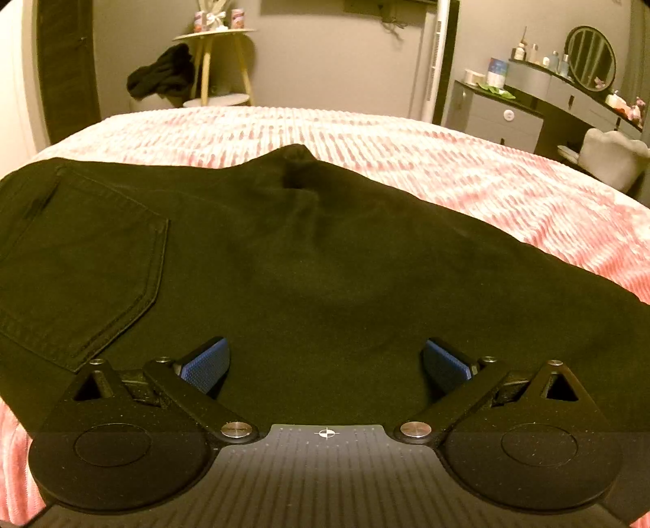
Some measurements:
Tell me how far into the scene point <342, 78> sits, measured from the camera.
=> 1.58 metres.
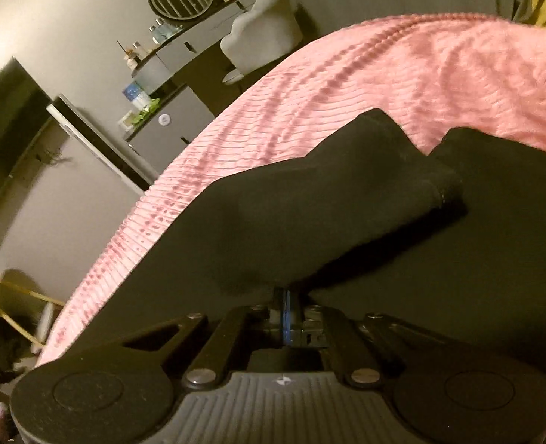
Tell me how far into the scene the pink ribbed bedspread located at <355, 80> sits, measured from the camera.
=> 0.29 metres.
